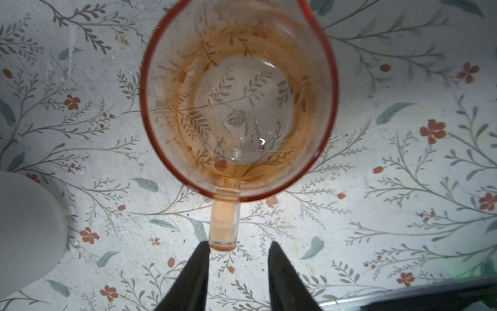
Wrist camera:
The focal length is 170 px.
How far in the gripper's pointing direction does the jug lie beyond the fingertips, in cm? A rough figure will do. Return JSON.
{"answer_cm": 9}
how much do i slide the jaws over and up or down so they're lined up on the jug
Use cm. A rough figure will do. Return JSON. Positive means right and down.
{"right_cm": 0, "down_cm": -7}
